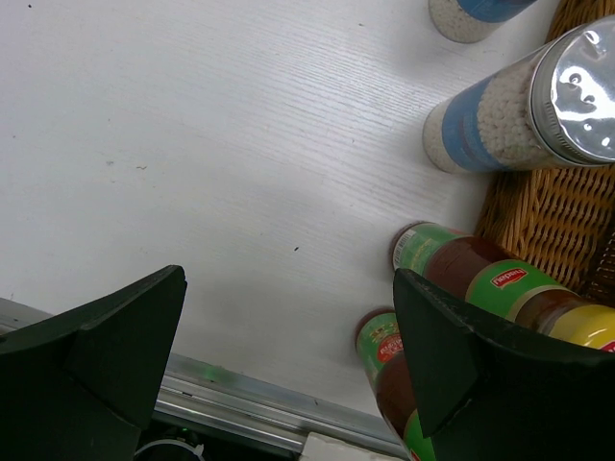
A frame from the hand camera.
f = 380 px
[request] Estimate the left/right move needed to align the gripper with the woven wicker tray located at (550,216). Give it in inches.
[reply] 8.0 in to the right
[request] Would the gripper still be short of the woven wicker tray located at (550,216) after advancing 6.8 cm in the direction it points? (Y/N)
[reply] Y
